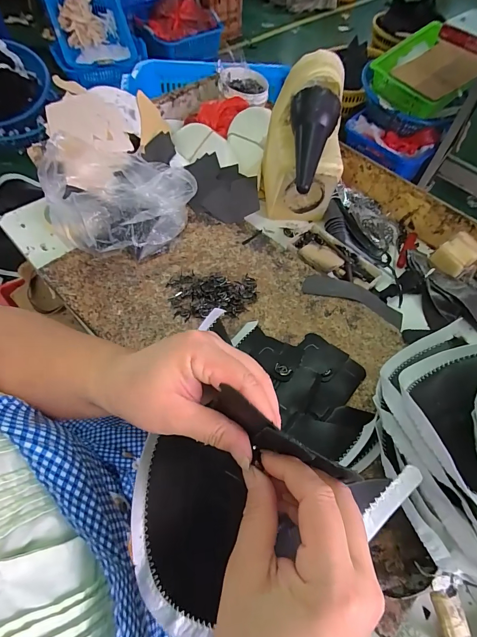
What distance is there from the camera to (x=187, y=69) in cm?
104.6

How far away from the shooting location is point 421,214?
1.853 ft

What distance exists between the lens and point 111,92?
0.62m

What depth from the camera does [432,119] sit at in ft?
4.62

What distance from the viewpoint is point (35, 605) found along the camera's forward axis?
0.530 ft

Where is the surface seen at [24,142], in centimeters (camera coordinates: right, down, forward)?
(-97.7, -79.2, 163.8)

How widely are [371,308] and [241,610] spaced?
419mm

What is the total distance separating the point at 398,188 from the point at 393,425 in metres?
0.44

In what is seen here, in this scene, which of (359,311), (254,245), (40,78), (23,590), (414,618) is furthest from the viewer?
(40,78)

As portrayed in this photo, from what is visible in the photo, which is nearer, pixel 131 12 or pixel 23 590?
pixel 23 590

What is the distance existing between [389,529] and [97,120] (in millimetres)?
717

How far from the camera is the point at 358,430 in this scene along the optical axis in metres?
0.36

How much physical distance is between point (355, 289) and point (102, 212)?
0.37m

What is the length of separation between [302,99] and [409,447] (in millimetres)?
463

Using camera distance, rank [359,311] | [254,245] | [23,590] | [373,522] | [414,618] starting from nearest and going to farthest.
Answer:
[23,590] < [373,522] < [414,618] < [359,311] < [254,245]

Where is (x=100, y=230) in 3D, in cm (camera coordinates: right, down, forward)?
(-19.0, -11.8, 48.0)

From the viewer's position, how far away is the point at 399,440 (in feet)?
0.94

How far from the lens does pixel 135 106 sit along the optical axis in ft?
2.07

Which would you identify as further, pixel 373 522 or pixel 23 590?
pixel 373 522

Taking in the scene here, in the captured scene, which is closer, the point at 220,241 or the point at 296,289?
the point at 296,289

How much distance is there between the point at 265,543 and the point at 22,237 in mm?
591

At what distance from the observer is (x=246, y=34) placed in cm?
230.1

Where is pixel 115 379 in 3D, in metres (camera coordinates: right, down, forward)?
(-0.077, 0.040, 0.212)
